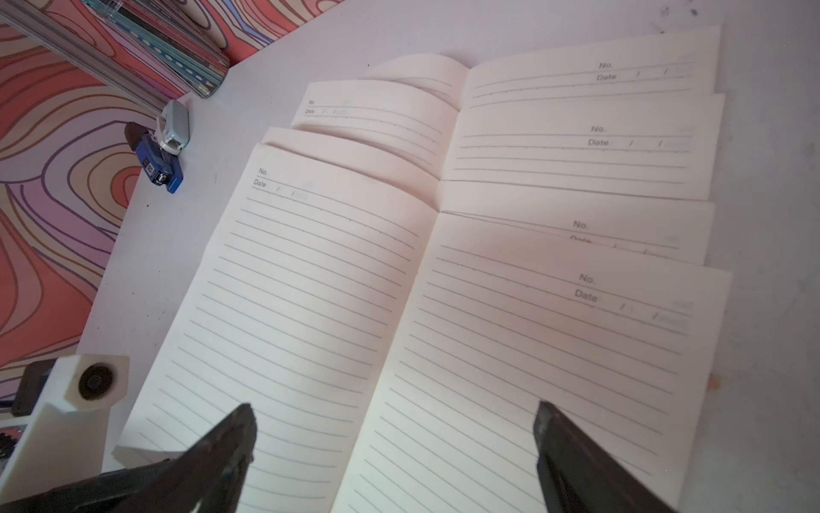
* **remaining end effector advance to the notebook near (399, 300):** 11 centimetres.
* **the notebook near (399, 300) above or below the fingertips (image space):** Above.
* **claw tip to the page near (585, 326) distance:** 11 centimetres.
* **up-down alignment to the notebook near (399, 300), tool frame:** Down: 3 centimetres.
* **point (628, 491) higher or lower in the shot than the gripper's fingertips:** Lower.
